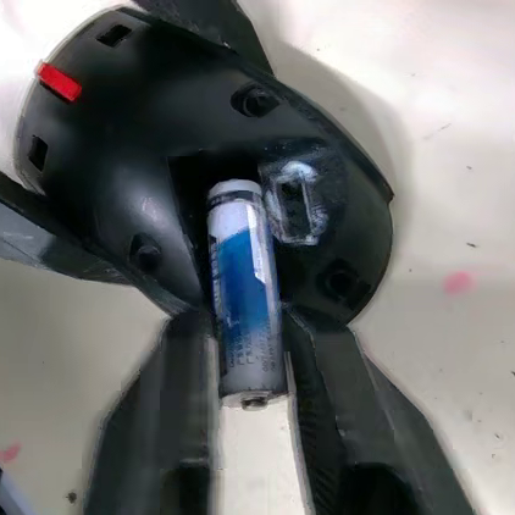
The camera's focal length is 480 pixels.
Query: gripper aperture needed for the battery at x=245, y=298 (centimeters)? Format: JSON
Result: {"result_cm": 1.3}
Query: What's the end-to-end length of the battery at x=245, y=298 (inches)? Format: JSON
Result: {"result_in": 2.0}
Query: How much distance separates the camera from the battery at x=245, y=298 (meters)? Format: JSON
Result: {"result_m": 0.095}
